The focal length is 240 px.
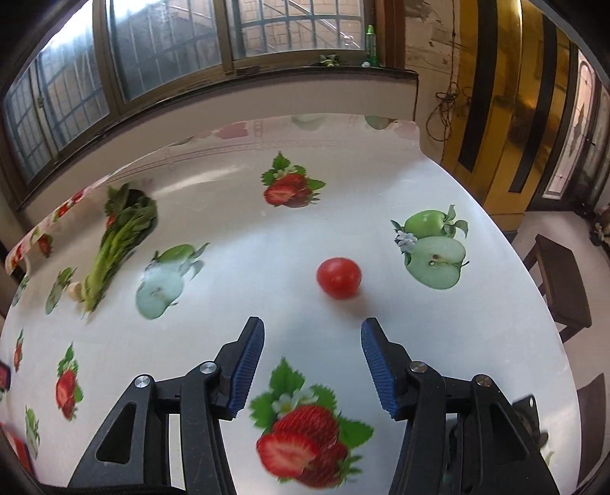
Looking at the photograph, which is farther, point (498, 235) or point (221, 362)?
point (498, 235)

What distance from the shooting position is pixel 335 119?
0.262 meters

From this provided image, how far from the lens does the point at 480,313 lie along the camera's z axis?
0.147m

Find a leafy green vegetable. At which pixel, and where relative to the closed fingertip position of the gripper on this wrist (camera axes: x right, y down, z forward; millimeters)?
(118, 244), offset (-238, -59, 88)

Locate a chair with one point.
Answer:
[561,282]

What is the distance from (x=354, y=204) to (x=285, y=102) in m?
0.814

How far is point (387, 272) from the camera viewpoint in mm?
192

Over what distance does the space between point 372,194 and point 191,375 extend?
25.1cm

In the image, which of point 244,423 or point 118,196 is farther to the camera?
point 118,196

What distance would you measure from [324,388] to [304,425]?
0.029 metres

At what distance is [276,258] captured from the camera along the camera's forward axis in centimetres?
21.0

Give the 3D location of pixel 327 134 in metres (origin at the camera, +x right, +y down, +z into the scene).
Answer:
(0.022, -0.167, 0.274)

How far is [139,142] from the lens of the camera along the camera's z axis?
77.4cm

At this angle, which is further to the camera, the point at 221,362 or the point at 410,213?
the point at 410,213

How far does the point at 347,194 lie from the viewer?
0.856 ft

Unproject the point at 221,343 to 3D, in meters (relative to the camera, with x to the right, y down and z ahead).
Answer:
(-0.068, 0.061, 0.162)

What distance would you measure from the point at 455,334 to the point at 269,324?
0.465ft

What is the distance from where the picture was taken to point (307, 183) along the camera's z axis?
276mm

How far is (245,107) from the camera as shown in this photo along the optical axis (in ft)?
2.582
